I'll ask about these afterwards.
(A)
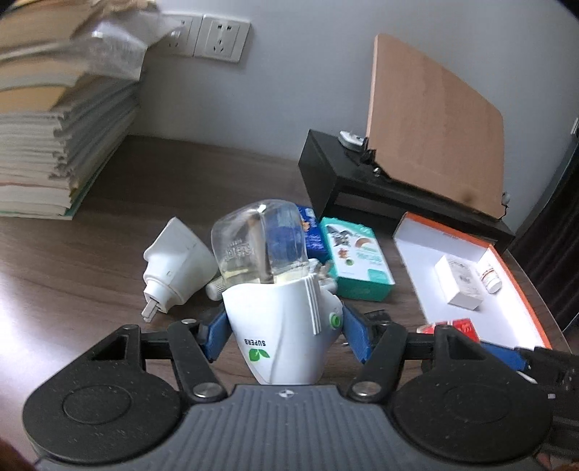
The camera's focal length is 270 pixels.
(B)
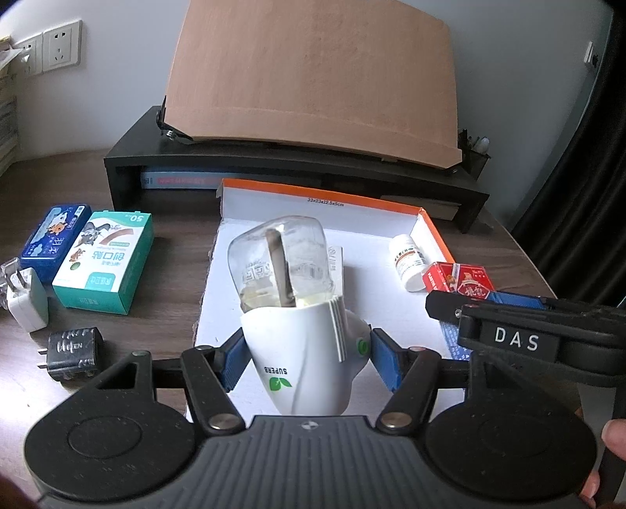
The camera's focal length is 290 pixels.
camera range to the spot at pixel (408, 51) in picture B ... 32 centimetres
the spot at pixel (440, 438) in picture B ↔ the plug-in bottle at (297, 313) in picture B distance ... 7 centimetres
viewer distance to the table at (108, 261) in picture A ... 22 centimetres
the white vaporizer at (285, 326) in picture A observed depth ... 11 centimetres
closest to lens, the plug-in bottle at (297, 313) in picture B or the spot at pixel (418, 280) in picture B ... the plug-in bottle at (297, 313) in picture B
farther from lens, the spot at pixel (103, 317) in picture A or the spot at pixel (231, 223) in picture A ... the spot at pixel (103, 317) in picture A
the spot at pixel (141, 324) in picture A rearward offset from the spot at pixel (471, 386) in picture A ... 14 centimetres
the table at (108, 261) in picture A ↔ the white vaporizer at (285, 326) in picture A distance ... 21 centimetres
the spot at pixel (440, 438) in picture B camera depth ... 5 centimetres
